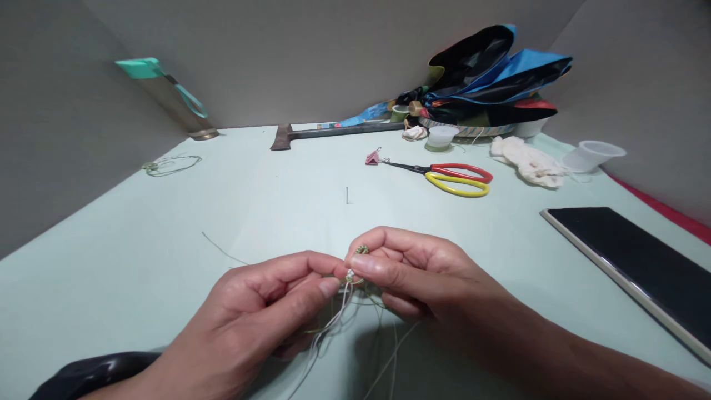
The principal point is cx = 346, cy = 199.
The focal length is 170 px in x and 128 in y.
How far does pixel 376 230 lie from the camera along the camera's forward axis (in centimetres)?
13.2

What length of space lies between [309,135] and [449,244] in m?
0.39

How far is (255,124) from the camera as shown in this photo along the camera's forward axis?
4.693ft

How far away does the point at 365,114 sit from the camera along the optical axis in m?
0.42

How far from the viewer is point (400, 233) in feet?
0.42

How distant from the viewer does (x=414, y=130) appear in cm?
35.9

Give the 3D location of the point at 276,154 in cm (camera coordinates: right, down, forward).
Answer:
(-13.8, -11.7, 34.5)

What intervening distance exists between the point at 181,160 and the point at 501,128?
0.62m

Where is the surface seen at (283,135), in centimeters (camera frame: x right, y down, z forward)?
(-13.7, -18.2, 37.7)

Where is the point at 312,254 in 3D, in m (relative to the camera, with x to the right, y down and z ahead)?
(-0.023, 0.050, 0.119)

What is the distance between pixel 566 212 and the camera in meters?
0.21

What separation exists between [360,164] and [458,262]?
0.809 feet

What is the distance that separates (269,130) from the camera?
0.45 m

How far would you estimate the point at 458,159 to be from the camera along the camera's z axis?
0.31 meters

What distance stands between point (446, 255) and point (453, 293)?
2.8 cm

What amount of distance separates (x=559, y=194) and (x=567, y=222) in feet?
0.23

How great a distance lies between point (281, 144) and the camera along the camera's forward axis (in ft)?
1.19
